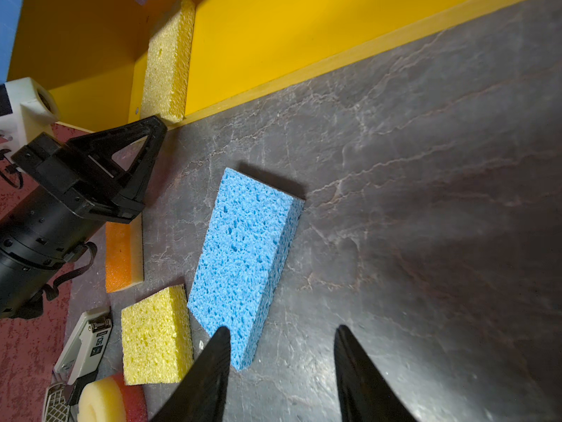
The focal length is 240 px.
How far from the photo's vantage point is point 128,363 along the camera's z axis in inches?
10.42

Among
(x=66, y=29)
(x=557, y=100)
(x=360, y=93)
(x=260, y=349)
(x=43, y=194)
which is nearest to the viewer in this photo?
(x=557, y=100)

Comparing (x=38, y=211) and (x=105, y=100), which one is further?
(x=105, y=100)

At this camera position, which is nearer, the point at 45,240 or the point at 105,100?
the point at 45,240

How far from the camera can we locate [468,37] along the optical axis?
0.113 metres

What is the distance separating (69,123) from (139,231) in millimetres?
154

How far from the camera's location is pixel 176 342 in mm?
213

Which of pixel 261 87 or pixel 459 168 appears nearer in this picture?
pixel 459 168

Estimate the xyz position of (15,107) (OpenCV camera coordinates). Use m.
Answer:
(-0.230, -0.083, 0.198)

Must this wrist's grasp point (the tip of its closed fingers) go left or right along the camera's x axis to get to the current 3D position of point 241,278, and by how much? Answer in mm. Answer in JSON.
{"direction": "left", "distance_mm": 28}

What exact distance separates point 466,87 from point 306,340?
0.154 meters

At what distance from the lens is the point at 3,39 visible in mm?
150

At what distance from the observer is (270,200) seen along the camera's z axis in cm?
16.1

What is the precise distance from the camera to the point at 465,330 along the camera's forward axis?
0.344 ft

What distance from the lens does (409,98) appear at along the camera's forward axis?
4.97 inches

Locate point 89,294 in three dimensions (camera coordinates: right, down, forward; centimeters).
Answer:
(-34.4, 14.0, 42.0)

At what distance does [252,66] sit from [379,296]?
178 millimetres

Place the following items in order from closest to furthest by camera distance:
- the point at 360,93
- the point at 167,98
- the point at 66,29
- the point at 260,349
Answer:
1. the point at 360,93
2. the point at 260,349
3. the point at 167,98
4. the point at 66,29

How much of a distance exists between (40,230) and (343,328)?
0.241 m

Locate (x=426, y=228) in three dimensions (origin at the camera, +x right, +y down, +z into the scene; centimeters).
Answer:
(7.1, 0.8, 11.7)

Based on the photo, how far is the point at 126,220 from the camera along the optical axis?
0.247m

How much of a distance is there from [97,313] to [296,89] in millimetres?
388

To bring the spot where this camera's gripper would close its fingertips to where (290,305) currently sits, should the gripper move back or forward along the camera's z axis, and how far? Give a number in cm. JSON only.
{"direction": "forward", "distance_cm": 6.4}

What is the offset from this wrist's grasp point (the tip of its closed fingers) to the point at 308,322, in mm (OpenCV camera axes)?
(18, 17, 55)

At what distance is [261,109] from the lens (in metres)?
0.193

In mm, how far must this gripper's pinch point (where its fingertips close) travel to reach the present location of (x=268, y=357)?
86
